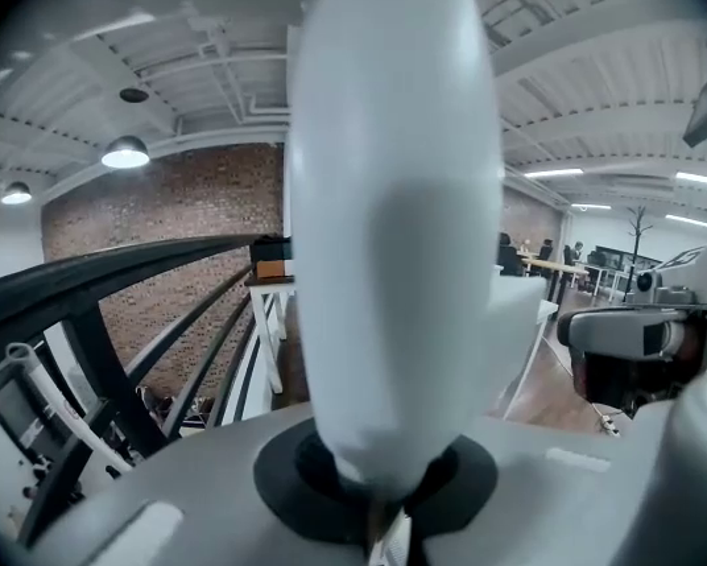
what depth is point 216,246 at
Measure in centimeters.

Roughly 72.8 centimeters.

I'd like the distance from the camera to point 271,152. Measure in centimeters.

I'd estimate 256.9 centimeters.

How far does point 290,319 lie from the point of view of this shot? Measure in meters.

I'd say 2.181 meters.

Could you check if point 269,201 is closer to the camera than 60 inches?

no

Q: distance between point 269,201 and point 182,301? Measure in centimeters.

My estimate is 202.5 centimeters.

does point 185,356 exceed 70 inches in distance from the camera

yes

